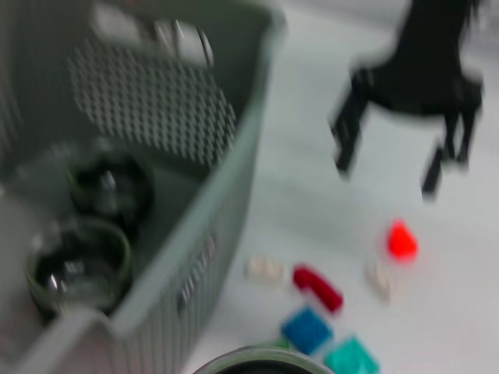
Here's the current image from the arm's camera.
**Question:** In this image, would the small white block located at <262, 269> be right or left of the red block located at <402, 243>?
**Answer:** Left

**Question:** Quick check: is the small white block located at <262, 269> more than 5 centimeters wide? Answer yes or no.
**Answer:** No

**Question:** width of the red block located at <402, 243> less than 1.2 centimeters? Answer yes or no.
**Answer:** No

